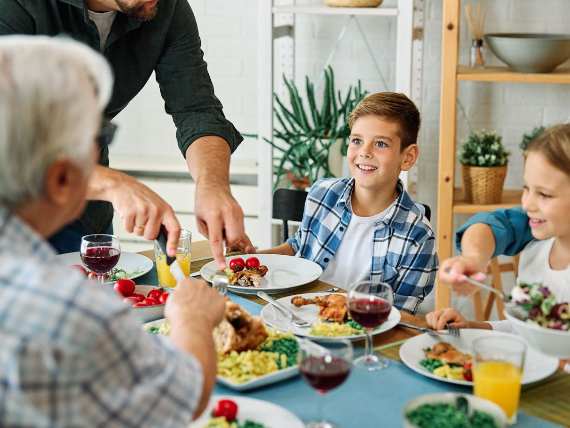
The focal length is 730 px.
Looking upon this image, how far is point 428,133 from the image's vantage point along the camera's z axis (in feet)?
11.8

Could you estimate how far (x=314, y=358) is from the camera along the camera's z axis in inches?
47.1

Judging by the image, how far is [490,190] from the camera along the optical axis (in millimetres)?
3150

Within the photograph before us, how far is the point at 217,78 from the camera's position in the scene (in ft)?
13.6

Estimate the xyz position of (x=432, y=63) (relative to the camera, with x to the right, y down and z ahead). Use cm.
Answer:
(72, -73, 354)

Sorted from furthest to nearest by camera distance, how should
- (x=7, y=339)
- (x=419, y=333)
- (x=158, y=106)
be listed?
(x=158, y=106), (x=419, y=333), (x=7, y=339)

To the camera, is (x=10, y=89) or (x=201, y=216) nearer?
(x=10, y=89)

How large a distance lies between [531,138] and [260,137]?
1218 mm

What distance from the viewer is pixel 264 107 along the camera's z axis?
11.2ft

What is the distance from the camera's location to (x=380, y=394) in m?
1.33

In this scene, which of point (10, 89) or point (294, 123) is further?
point (294, 123)

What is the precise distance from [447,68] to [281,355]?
1.96 metres

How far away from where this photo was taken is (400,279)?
2.18 meters

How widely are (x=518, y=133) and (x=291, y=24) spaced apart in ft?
4.09

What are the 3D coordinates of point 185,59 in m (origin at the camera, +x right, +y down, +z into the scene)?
(-0.33, -0.51, 2.41)

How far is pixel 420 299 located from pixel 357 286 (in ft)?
2.34

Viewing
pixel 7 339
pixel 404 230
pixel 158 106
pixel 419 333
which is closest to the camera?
pixel 7 339

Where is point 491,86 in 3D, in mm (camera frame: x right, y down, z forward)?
(1005, -619, 3534)

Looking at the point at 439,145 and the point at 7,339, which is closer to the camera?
the point at 7,339

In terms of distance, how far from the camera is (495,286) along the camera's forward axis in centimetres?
332

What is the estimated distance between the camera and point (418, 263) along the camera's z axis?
2191 mm

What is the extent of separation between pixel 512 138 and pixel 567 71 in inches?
20.2

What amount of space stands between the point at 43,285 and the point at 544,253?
1.23 metres
